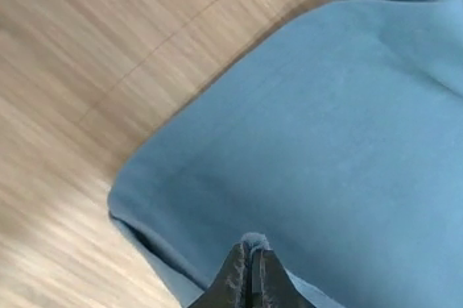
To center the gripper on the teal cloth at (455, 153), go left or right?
right

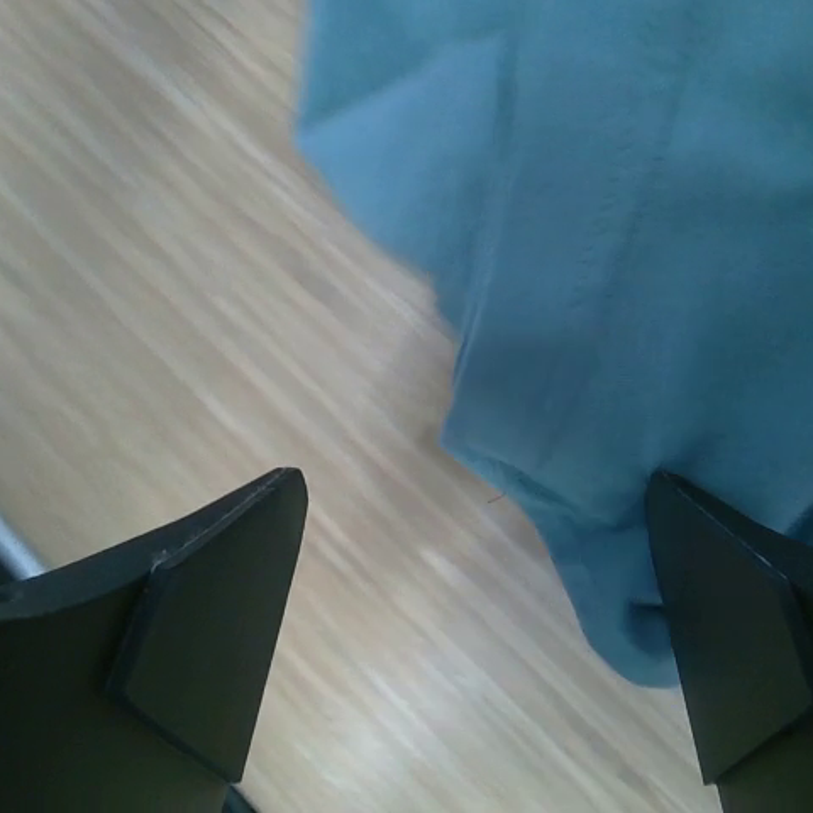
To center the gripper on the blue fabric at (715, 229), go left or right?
right

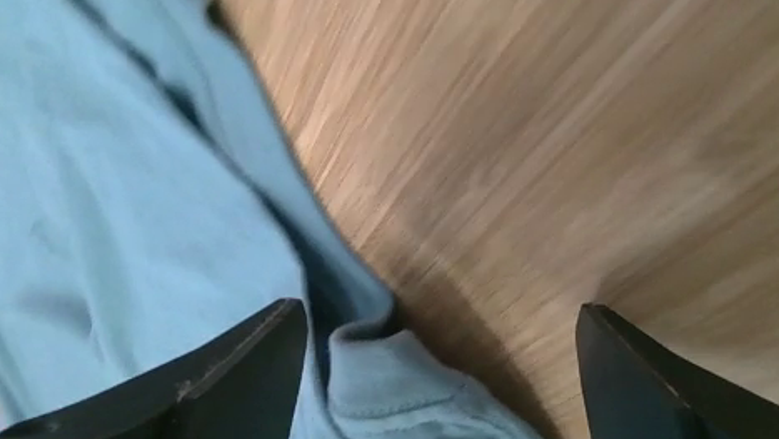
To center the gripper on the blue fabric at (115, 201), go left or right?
left

